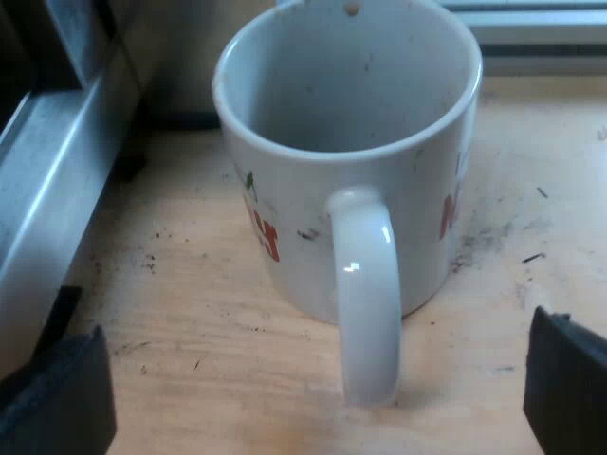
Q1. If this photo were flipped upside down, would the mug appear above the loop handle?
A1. No

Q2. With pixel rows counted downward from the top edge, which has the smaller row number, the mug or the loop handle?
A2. The mug

